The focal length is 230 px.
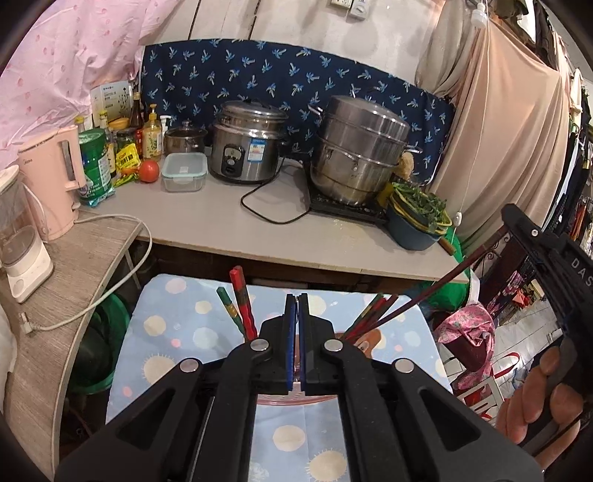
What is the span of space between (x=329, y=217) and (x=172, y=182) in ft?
1.63

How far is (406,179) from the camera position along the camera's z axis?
0.78 metres

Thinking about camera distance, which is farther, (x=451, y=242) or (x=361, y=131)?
(x=451, y=242)

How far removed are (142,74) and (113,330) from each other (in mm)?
1026

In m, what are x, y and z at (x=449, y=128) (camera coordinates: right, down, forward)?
(0.725, -0.533, 0.810)

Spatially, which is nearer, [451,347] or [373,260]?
[373,260]

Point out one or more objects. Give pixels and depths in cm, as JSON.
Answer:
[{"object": "dotted blue cloth", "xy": [178, 334], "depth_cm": 35.3}, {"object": "rice cooker", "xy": [248, 145], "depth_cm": 63.8}, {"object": "steamer pot", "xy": [358, 148], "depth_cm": 59.0}]

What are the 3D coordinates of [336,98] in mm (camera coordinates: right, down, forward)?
(116, -418, 573)

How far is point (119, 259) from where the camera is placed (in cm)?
36.3

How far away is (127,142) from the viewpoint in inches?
23.12

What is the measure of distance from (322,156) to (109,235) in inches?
24.69

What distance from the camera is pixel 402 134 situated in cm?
56.8

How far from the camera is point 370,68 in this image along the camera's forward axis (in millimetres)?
704

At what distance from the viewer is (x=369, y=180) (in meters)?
0.65

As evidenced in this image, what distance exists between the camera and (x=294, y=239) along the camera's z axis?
58.8 centimetres

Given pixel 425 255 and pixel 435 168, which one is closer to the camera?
pixel 425 255

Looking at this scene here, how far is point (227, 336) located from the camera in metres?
0.38

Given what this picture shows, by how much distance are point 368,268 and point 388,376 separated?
21.08 inches
